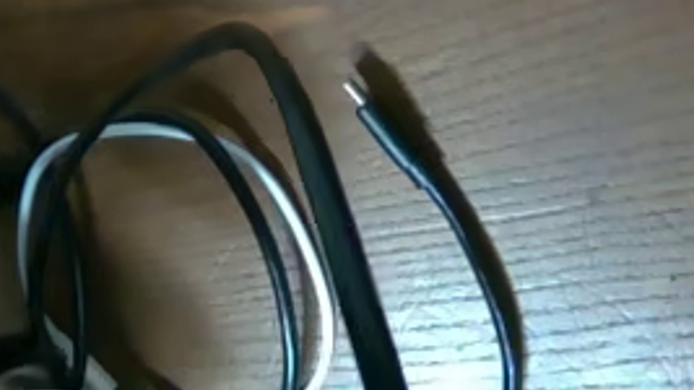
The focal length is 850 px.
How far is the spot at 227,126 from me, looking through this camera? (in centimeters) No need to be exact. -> roughly 22cm
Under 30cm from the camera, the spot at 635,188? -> yes
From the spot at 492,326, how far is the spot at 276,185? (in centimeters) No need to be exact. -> roughly 7cm
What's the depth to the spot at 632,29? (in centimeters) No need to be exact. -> roughly 19cm
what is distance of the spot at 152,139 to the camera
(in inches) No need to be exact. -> roughly 9in
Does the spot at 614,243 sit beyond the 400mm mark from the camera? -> no
